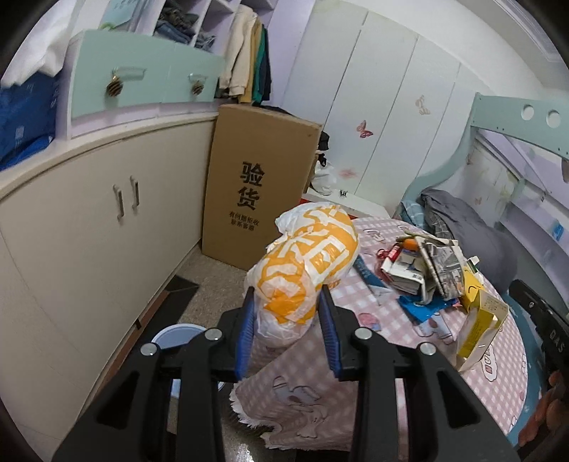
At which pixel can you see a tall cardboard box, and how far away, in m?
(253, 184), 0.929 m

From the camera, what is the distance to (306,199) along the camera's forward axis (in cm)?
132.2

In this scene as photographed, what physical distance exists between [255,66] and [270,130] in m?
0.449

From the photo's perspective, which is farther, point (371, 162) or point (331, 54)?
point (371, 162)

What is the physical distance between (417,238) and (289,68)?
1404mm

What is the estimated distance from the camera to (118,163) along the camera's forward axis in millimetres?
411

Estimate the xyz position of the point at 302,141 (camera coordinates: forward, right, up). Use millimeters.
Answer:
(796, 65, 372)

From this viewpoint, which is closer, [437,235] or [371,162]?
[437,235]

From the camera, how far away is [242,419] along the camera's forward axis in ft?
1.087

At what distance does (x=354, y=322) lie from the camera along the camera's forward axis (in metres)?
0.084

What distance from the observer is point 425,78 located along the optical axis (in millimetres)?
999

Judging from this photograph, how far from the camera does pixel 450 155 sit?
1247 mm

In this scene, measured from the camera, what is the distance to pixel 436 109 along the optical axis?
1101 millimetres

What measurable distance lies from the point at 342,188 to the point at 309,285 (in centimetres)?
157.8

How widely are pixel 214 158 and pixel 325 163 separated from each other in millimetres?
745

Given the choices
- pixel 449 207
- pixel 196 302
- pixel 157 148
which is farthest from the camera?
pixel 449 207

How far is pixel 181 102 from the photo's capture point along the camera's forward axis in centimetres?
65.8

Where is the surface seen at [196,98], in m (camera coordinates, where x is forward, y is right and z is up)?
(0.731, -0.378, 0.584)
